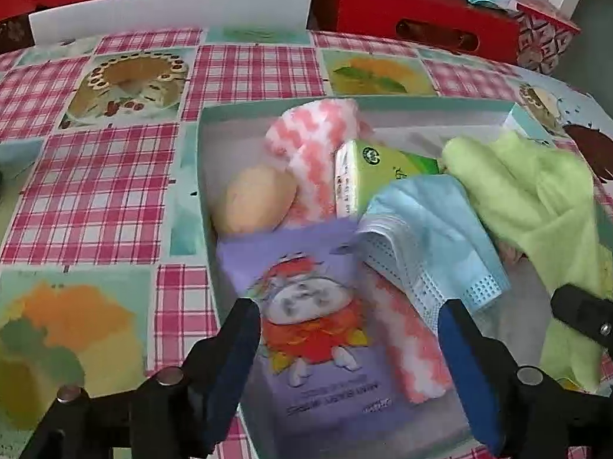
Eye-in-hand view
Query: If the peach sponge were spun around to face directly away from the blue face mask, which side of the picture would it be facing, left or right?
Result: Left
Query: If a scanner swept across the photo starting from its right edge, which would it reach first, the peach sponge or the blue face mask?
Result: The blue face mask
